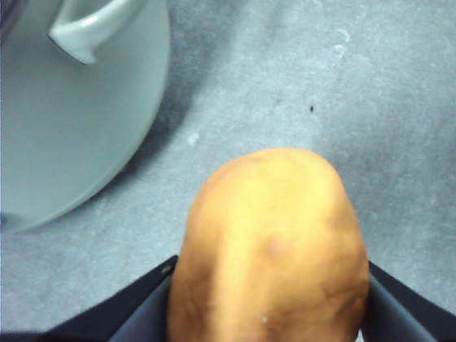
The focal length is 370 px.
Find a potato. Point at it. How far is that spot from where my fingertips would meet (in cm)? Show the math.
Where the fingertips would meet: at (266, 265), depth: about 13.4 cm
Potato: at (269, 269), depth: about 8.5 cm
Forward = object depth - fingertip depth = 8.5 - 13.4 = -4.9 cm
Right of the fingertips: about 0.1 cm
Down from the fingertips: about -0.9 cm
Straight-line distance = sqrt(forward^2 + right^2 + down^2) = sqrt((-4.9)^2 + 0.1^2 + (-0.9)^2) = 5.0 cm
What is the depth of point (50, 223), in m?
0.269
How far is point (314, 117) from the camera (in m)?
0.255
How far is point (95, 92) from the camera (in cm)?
18.4
